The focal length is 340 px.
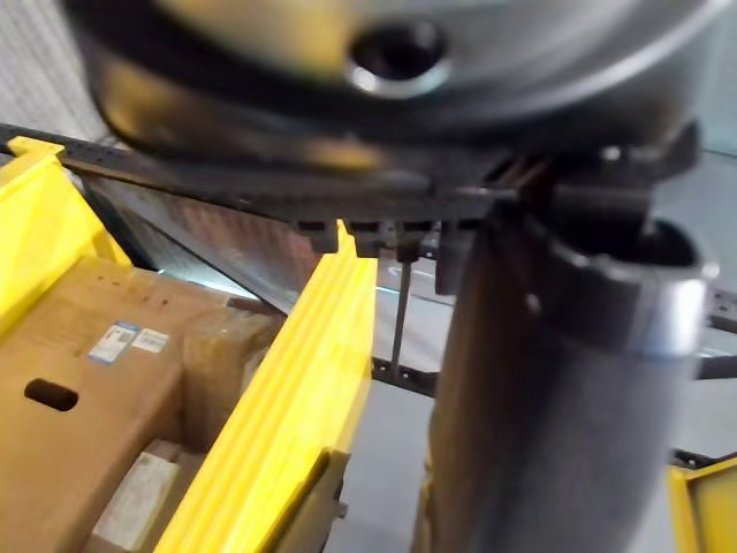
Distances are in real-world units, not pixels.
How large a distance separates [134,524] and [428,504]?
17.32 inches

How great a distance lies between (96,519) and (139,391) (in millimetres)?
141

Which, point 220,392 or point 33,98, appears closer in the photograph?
point 220,392

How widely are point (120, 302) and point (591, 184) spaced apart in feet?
2.138

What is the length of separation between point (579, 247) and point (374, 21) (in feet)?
0.128

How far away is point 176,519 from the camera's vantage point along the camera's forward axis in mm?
256

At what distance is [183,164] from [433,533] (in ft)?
0.276

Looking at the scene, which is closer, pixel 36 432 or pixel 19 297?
pixel 36 432

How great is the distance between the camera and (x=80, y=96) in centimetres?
75.4

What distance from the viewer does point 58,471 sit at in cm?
38.1

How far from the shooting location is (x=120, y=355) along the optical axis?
0.473m

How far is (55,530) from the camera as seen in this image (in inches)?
13.49

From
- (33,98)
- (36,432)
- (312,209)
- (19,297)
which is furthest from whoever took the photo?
(33,98)

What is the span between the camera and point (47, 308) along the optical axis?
0.517 m

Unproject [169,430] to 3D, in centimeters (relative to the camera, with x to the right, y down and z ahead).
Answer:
(-28.0, 17.5, 45.1)

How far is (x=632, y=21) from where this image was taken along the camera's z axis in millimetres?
38

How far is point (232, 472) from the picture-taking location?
0.902 ft

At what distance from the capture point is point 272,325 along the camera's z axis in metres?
0.511

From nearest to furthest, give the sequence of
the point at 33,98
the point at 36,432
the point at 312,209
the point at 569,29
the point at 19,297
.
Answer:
1. the point at 569,29
2. the point at 312,209
3. the point at 36,432
4. the point at 19,297
5. the point at 33,98

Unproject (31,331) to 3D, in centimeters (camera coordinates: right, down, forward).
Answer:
(-51.3, 5.0, 49.5)

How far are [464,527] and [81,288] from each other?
0.691 meters

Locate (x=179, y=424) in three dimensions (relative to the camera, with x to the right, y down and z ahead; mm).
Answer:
(-277, 173, 466)

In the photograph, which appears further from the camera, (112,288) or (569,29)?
(112,288)
